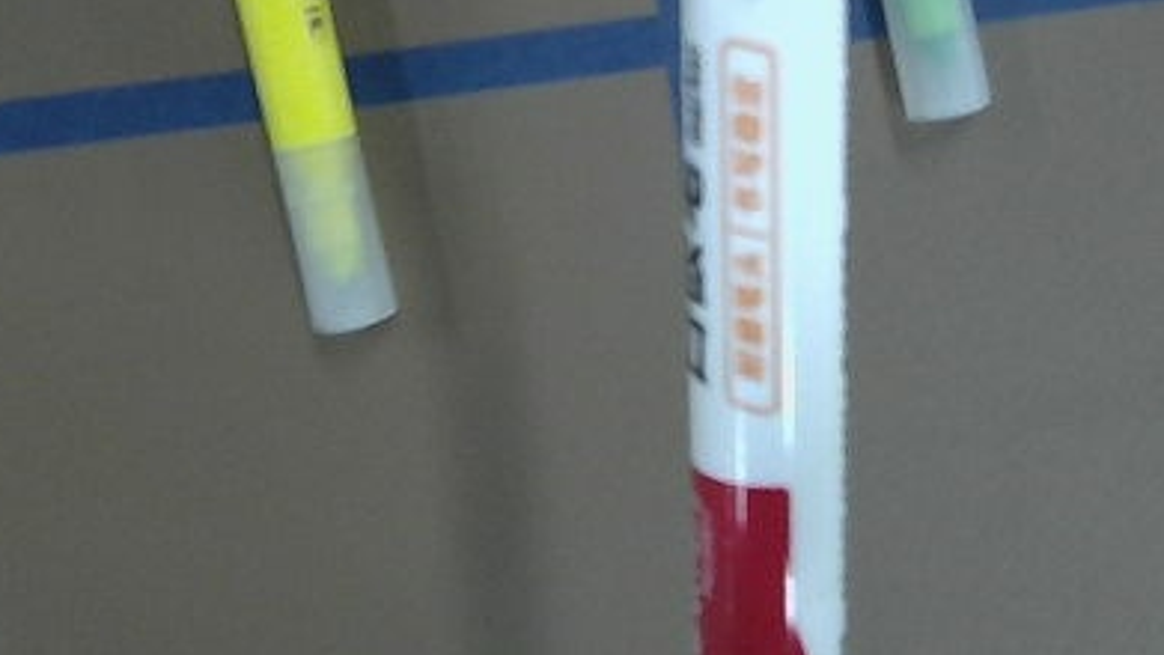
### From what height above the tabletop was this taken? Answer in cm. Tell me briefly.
The camera is 26.0 centimetres above the tabletop.

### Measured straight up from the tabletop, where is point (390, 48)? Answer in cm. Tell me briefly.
Point (390, 48) is 0.0 centimetres above the tabletop.

